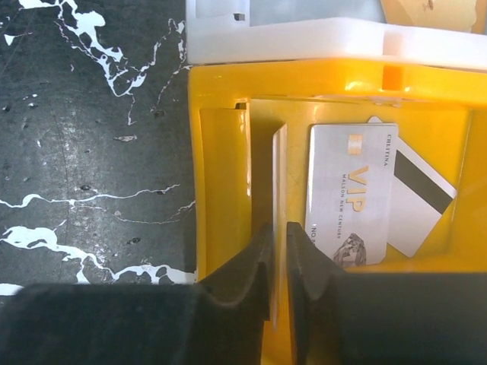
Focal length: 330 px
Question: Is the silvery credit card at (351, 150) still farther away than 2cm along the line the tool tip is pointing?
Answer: Yes.

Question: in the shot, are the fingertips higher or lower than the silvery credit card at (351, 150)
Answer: Lower.

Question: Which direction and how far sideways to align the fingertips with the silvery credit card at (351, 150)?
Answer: Right by 4.0cm.

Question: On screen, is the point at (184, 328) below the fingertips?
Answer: Yes.

